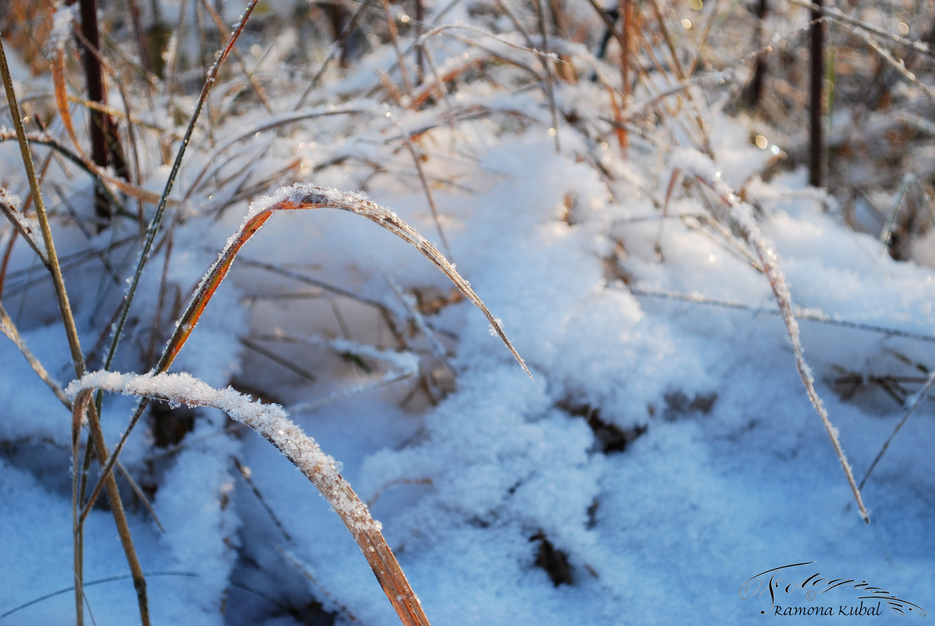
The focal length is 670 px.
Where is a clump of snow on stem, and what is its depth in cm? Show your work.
Pixel: (248, 416)
Edge pixels: (88, 374), (377, 522)
Span in pixels = sqrt((377 - 88)^2 + (522 - 374)^2) = 325 px
Actual span: about 12.1 cm
Distance from the camera = focal length * actual span / span in pixels = 670 * 12.1 / 325 = 24.9 cm
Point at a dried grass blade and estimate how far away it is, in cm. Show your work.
Pixel: (248, 228)
Edge pixels: (91, 493), (406, 224)
Span in pixels = sqrt((406 - 91)^2 + (493 - 224)^2) = 414 px
Actual span: about 16.0 cm
Distance from the camera = focal length * actual span / span in pixels = 670 * 16.0 / 414 = 25.9 cm
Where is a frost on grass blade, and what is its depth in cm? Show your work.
Pixel: (779, 291)
Edge pixels: (698, 151), (869, 521)
Span in pixels = sqrt((869 - 698)^2 + (521 - 151)^2) = 408 px
Actual span: about 21.1 cm
Distance from the camera = focal length * actual span / span in pixels = 670 * 21.1 / 408 = 34.6 cm
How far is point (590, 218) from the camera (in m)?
0.477
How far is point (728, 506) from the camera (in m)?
0.365
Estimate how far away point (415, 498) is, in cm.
38.5
